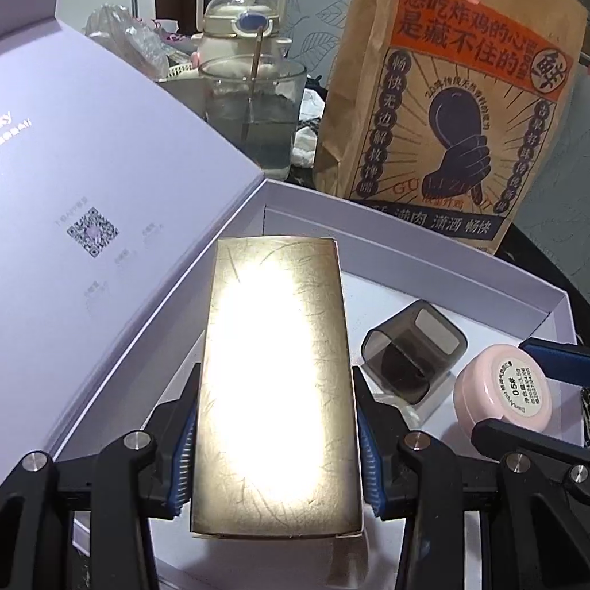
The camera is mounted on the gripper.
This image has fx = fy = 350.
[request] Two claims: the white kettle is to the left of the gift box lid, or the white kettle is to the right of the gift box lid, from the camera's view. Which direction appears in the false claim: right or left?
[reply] Left.
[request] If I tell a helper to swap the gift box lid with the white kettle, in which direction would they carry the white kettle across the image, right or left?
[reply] Left.
